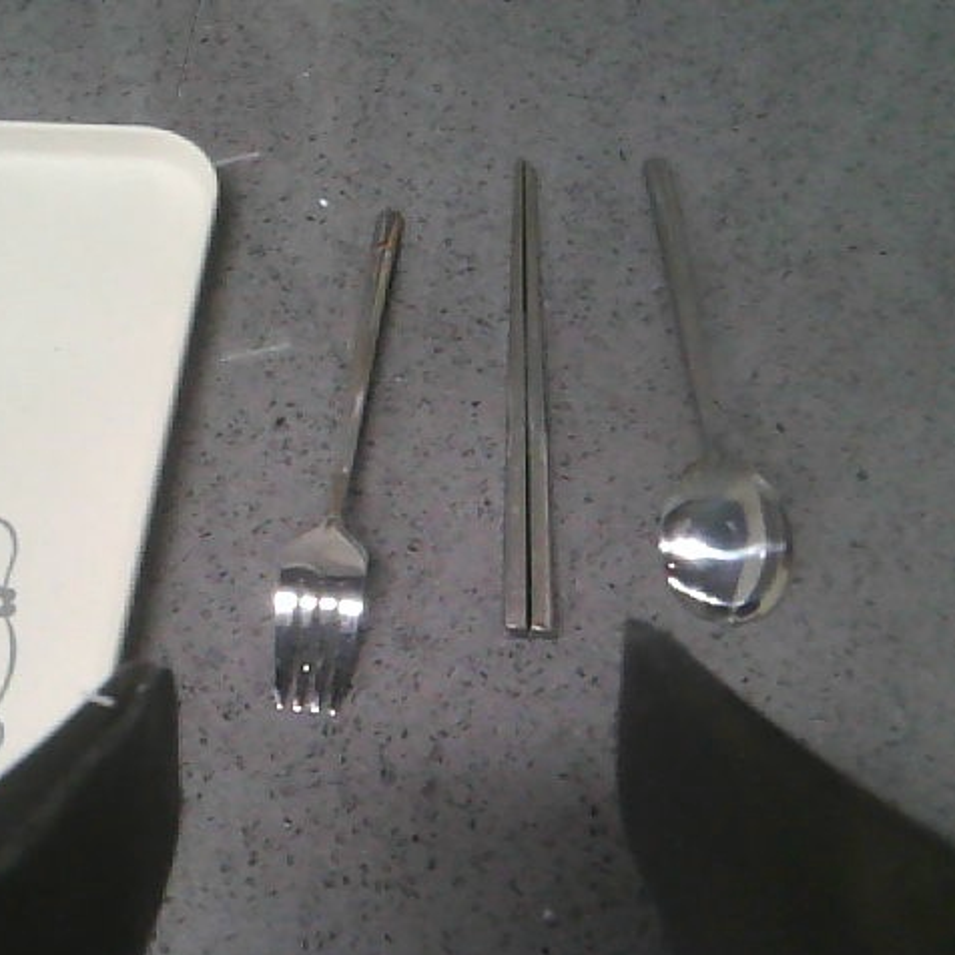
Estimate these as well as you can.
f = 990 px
Prompt: Robot, how far up or down in your own frame do you need to shift to line up with the fork handle at pixel x=388, y=229, in centimeters? Answer in a sentence.
Response: On the wrist cam picture, the fork handle at pixel x=388, y=229 is away from where the fingers aim, vertically, by 2.3 centimeters up.

Prompt: Lateral shift needed to align the end effector with the spoon at pixel x=723, y=526, in centimeters? Answer in a sentence.
Response: The lateral shift required before the jaws line up with the spoon at pixel x=723, y=526 is 9.5 centimeters right.

Prompt: Do we move right or left to line up with the utensil at pixel x=526, y=512? Answer in a sentence.
Response: For alignment with the utensil at pixel x=526, y=512, the direction of travel is right.

Prompt: how much left or right till im lined up with the fork handle at pixel x=388, y=229
(Unit: centimeters) Answer in a sentence.
Response: The left/right displacement of the fork handle at pixel x=388, y=229 relative to the tool tip is 0.4 centimeters left.

